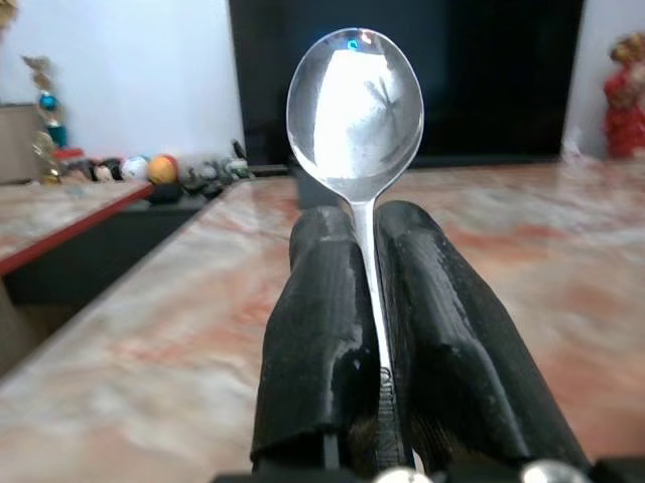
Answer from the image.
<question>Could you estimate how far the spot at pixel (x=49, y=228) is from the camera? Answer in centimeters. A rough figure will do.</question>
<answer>I'd say 66 cm.</answer>
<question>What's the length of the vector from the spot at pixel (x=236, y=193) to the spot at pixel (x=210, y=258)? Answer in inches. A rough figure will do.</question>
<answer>That's roughly 14 in.</answer>
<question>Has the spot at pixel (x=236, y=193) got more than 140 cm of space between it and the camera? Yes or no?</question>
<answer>no</answer>
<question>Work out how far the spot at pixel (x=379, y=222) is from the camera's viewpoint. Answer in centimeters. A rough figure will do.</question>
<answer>It's 9 cm away.</answer>
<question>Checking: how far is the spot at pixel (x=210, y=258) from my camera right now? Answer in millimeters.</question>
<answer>Somewhere near 509 mm.</answer>
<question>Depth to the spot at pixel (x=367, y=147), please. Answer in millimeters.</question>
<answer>Depth: 115 mm.</answer>
